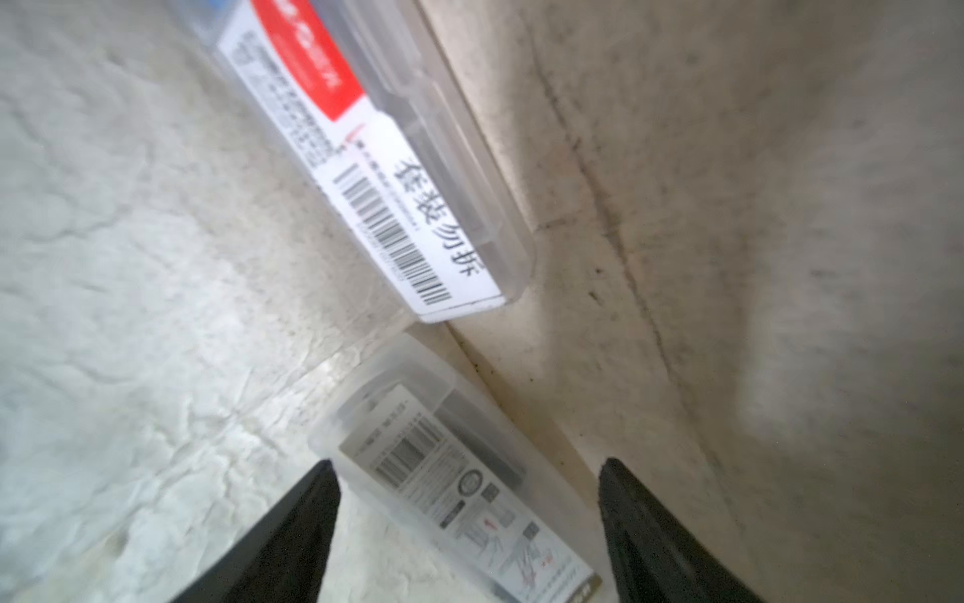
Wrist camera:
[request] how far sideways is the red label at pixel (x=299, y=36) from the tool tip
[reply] 3.2 cm left
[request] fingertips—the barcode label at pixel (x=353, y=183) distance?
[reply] Approximately 8.2 cm
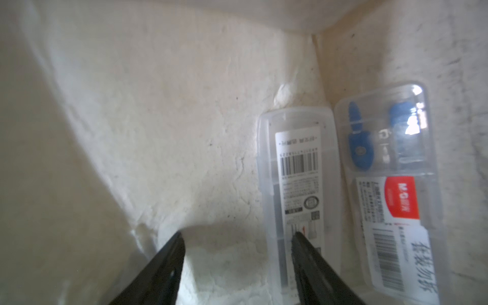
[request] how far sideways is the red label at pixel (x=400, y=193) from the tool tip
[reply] 8.3 cm right
